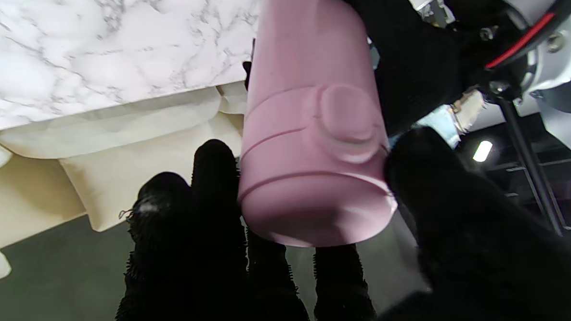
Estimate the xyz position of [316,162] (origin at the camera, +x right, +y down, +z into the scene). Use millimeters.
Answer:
(9, 1, 81)

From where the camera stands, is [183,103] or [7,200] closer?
[7,200]

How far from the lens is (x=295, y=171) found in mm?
81

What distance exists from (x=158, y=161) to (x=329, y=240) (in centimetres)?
56.2

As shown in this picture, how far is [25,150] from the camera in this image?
41.6 centimetres

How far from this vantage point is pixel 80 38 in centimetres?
24.3

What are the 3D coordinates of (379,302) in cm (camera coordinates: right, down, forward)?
(33.7, 51.4, 94.1)

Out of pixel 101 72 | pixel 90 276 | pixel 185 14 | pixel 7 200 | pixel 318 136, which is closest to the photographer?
pixel 318 136

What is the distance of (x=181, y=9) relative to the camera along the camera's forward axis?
276 mm

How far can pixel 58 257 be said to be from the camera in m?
0.418

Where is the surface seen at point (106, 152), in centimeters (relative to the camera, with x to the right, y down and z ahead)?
(-35.2, -1.6, 50.7)

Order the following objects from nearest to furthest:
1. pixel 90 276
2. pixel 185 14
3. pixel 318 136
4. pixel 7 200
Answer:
pixel 318 136 < pixel 185 14 < pixel 7 200 < pixel 90 276

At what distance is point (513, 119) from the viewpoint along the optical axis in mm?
780

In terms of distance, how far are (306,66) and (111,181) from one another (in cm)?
53.7

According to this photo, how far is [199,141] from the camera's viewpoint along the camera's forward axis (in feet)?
2.119

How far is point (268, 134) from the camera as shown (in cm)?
9.0

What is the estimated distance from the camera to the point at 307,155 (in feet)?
0.269

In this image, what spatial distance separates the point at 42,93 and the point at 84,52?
0.082m

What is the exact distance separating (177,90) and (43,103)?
7.72 inches

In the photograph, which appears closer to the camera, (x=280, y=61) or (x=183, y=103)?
(x=280, y=61)

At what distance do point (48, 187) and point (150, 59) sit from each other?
30.9 cm

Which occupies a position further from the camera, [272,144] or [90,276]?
[90,276]

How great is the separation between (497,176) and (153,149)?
499.2 centimetres
